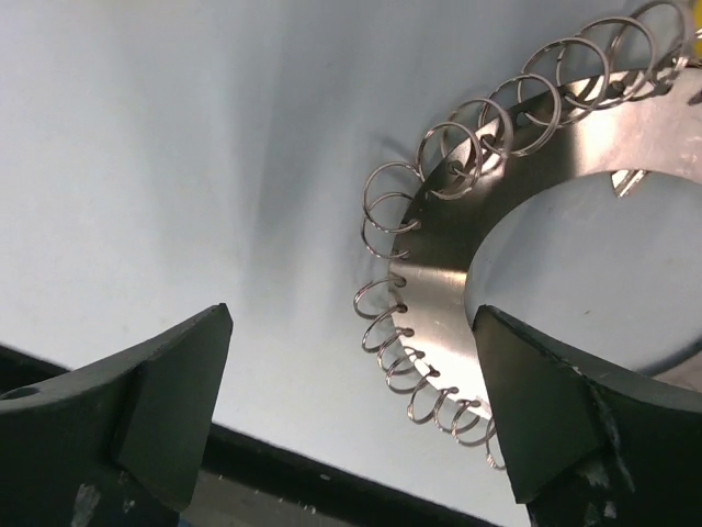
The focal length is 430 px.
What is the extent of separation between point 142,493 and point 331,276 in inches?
3.68

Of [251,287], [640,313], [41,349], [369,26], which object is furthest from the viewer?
[41,349]

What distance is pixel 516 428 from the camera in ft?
0.374

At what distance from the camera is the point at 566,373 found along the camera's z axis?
0.087 m

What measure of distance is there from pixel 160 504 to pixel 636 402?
0.329ft

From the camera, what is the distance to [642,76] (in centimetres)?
11.3

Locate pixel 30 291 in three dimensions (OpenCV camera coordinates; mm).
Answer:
(-154, 12, 200)

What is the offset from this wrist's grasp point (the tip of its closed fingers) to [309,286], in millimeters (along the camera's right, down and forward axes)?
(-17, -9, 18)

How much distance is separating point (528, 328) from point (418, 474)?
0.421 feet

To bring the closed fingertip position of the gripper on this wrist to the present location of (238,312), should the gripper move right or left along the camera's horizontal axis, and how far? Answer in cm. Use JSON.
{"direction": "left", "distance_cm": 4.8}

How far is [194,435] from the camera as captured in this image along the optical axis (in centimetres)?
11.7

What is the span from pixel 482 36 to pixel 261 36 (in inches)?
2.52

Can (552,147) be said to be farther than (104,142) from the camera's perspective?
No

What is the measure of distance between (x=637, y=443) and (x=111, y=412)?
89mm

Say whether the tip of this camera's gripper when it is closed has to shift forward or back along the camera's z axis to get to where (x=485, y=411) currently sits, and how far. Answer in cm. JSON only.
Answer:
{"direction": "forward", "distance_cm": 3.0}

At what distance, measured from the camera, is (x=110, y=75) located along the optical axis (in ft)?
0.464

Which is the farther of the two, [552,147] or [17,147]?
[17,147]

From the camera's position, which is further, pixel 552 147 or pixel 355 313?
pixel 355 313

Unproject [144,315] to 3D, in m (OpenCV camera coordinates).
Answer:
(-0.096, 0.022, 0.193)

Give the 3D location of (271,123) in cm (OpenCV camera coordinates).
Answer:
(-2.8, -4.6, 13.9)

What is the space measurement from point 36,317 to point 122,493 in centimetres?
17.0

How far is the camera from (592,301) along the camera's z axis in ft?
0.486

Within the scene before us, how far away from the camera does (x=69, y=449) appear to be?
0.067 m

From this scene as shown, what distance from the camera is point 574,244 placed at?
0.459ft

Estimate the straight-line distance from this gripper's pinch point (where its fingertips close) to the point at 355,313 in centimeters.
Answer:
2.0

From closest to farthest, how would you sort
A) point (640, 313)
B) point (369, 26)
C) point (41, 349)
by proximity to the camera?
1. point (369, 26)
2. point (640, 313)
3. point (41, 349)

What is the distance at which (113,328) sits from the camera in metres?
0.202
